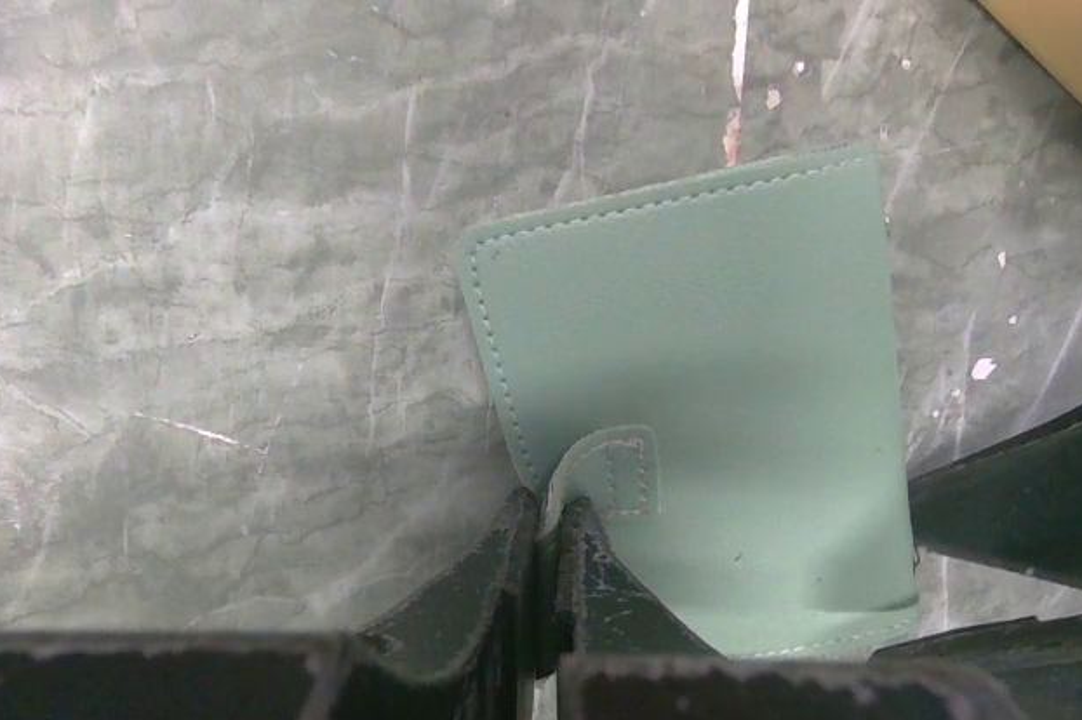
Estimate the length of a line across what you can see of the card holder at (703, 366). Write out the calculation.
True size ≈ 7.8 cm
Opposite edges: (506, 443), (899, 390)
Size in the image = √((899 - 506)² + (443 - 390)²) = 397 px
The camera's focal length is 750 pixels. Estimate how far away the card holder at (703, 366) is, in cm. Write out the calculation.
Distance = focal length · true size / size in the image = 750 · 7.8 / 397 = 14.7 cm
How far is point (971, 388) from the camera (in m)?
0.201
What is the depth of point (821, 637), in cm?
16.0
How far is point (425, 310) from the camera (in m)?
0.142
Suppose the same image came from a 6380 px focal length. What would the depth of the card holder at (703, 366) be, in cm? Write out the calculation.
Distance = focal length · true size / size in the image = 6380 · 7.8 / 397 = 125.4 cm
